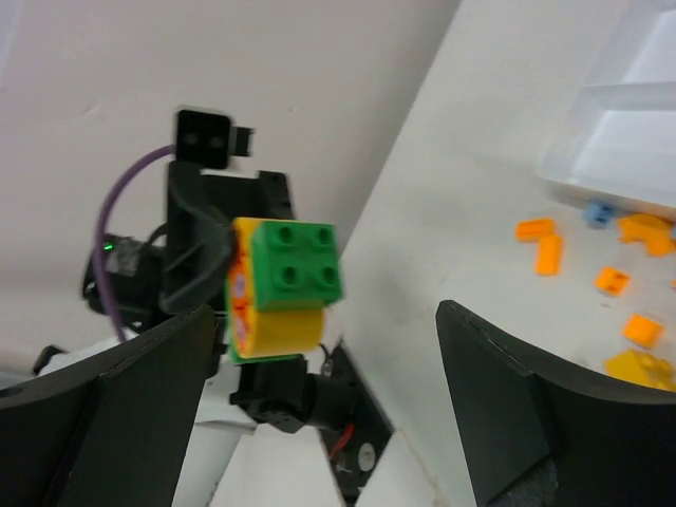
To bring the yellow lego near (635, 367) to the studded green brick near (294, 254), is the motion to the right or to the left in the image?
Left
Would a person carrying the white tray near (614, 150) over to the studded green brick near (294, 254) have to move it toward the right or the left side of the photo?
Left
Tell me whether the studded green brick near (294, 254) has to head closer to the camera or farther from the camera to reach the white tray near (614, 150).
Farther
